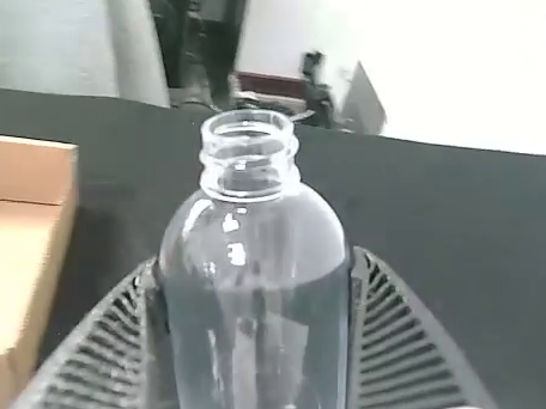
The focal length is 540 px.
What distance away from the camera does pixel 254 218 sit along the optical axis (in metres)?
0.112

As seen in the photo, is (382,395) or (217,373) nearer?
(382,395)

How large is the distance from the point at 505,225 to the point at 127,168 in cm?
28.9

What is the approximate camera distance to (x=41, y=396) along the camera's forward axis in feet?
0.279

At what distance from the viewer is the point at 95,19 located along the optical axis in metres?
0.603

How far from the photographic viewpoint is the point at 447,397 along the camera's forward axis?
0.086 meters

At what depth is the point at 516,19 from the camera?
0.811 meters

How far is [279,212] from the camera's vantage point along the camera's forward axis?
4.45 inches

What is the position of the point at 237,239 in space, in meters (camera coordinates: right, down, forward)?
(-0.007, 0.007, 0.112)

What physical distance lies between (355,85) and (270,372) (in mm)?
1329

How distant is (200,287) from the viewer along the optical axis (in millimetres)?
115

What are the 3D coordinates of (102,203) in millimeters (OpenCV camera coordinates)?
(-116, -1, 372)

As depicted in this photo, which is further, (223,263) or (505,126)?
(505,126)

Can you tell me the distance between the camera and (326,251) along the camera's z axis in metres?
0.117

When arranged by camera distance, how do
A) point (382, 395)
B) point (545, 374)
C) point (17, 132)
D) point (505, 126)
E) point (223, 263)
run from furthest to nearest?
point (505, 126) → point (17, 132) → point (545, 374) → point (223, 263) → point (382, 395)

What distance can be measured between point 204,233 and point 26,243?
0.272 metres

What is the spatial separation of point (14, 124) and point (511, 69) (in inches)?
28.05

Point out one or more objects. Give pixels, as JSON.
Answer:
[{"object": "clear plastic bottle", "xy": [252, 170]}]
